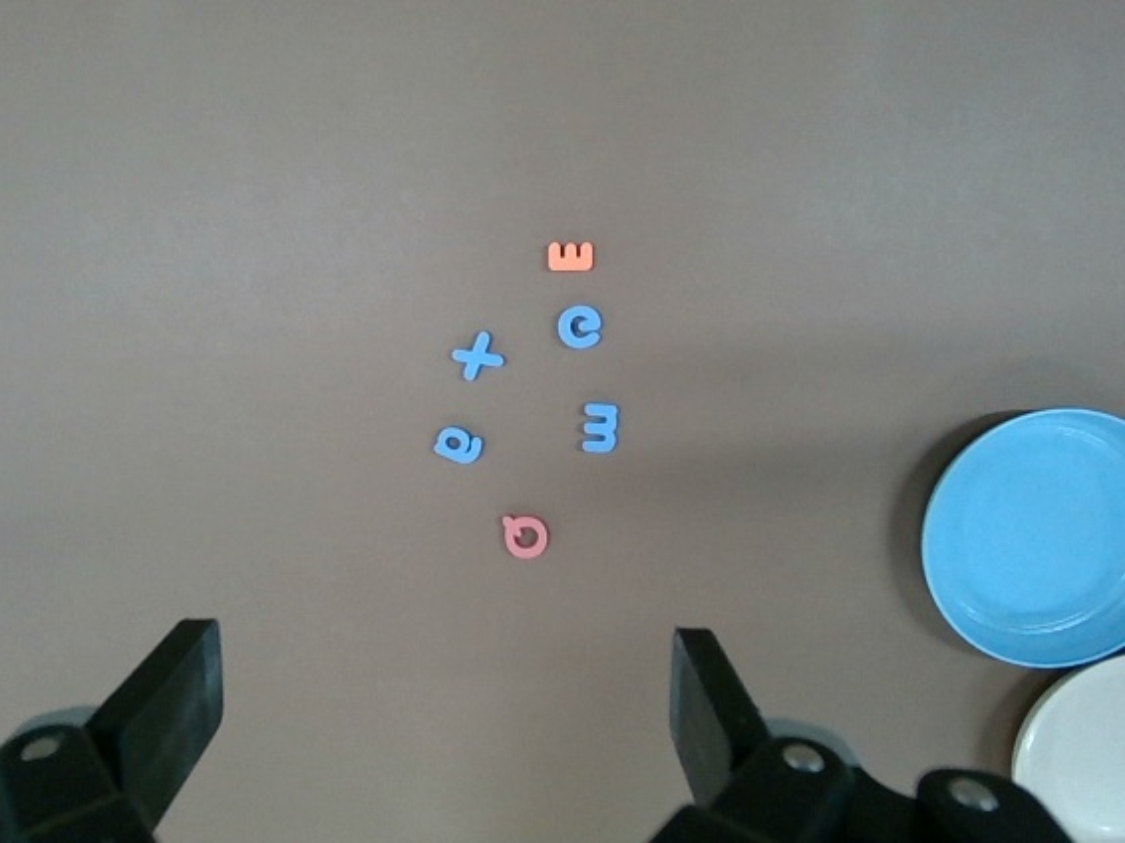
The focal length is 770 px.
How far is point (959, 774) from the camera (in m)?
0.099
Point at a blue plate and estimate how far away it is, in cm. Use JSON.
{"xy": [1026, 513], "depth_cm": 58.2}
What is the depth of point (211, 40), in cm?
56.2
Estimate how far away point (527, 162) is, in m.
0.567
